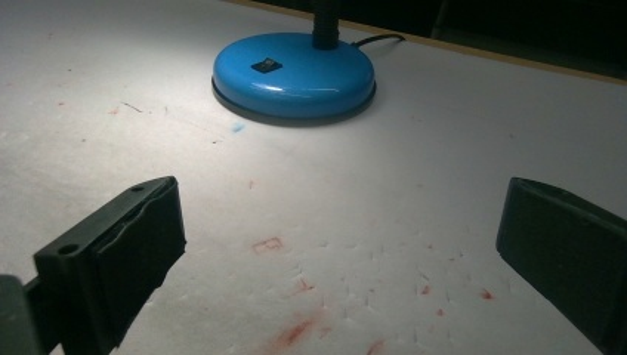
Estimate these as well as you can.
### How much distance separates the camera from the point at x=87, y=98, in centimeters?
25.1 cm.

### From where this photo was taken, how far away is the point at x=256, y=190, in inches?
7.3 in.

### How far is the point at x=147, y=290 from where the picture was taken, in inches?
2.8 in.

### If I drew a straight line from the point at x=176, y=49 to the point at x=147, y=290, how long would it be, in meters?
0.329 m.

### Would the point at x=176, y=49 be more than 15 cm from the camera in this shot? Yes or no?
Yes.

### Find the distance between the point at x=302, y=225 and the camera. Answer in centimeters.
16.8 cm.

